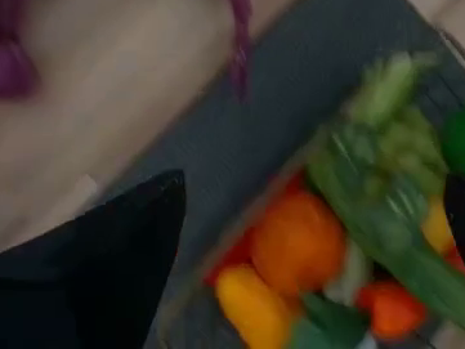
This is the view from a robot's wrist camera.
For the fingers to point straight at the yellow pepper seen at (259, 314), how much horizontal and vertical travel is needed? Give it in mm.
Approximately 29 millimeters to the left and 186 millimeters down.
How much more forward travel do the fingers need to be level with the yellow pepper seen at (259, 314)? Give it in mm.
Around 145 millimeters to go.
